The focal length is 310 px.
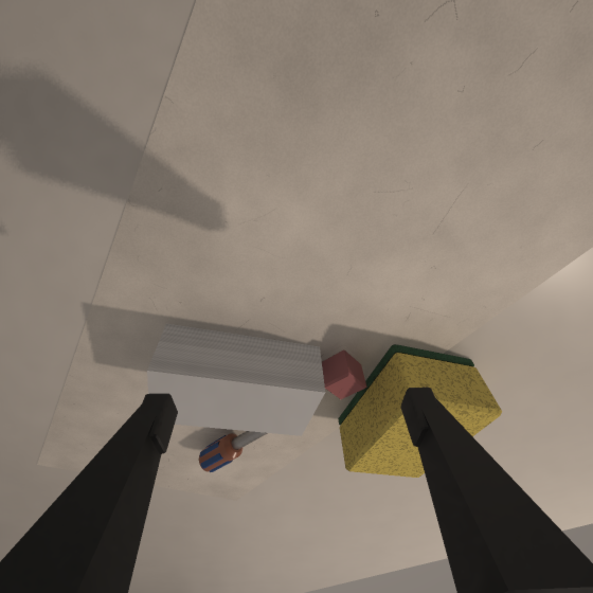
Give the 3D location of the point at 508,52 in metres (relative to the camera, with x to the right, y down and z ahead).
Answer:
(0.072, -0.083, 0.107)

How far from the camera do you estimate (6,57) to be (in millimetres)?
103

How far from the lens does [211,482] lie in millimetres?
324

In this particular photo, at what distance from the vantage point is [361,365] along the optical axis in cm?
21.1

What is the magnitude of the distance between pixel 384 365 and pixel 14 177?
21.0 centimetres

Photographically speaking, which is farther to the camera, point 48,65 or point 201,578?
point 201,578

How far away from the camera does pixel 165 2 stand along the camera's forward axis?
0.314ft

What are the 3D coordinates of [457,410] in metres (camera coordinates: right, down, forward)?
(0.091, 0.064, 0.175)

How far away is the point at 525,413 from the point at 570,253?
165 mm

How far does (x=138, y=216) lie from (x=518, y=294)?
202 mm

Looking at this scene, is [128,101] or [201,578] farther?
[201,578]

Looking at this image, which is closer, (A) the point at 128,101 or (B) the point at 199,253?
(A) the point at 128,101

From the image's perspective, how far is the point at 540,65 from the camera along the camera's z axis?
109 millimetres

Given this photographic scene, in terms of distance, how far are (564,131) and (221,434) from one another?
11.18 inches

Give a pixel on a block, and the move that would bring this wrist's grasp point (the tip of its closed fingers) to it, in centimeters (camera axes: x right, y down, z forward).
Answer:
(343, 375), offset (3.0, 1.0, 7.3)

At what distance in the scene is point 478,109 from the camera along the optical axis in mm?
117

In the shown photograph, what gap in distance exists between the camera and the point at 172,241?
147 mm

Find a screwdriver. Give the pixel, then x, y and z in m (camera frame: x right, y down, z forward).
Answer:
(226, 450), at (-0.055, 0.121, 0.245)

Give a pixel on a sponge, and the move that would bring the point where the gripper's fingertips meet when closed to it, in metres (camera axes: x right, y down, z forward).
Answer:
(382, 418), offset (0.055, 0.037, 0.078)

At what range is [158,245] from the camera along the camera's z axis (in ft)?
0.48
